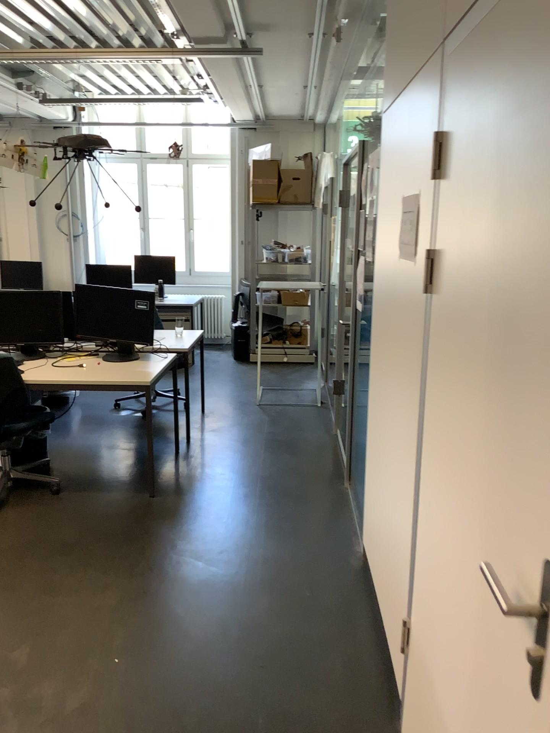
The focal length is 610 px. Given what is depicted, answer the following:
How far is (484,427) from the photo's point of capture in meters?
1.20

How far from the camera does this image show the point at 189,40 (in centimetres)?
419

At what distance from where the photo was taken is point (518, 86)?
103 centimetres

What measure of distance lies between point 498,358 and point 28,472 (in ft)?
11.1

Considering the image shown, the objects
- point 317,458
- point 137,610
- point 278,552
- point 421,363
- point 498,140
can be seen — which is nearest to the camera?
point 498,140

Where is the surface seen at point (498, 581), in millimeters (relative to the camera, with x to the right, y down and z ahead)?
(395, 392, 1069)

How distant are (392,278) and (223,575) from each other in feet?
5.23

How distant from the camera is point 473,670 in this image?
4.09ft

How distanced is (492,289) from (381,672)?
170cm

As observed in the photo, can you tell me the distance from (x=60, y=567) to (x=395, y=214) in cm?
221

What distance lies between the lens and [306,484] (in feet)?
12.8

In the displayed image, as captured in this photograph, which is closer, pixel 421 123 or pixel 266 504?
pixel 421 123

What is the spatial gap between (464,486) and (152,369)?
2787 mm

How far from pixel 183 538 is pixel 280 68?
367 cm

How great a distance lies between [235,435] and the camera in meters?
4.78

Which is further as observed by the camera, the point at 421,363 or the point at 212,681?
the point at 212,681

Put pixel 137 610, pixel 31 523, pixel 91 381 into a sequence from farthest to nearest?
pixel 91 381 → pixel 31 523 → pixel 137 610

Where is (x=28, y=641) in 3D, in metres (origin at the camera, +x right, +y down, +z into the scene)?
(-0.95, 1.10, 2.37)

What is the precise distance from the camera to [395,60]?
2346mm

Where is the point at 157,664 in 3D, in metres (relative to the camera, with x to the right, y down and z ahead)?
(-0.43, 1.14, 2.28)

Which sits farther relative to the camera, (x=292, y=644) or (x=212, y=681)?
(x=292, y=644)

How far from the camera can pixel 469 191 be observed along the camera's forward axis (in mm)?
1322

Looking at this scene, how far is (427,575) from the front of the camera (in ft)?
5.45
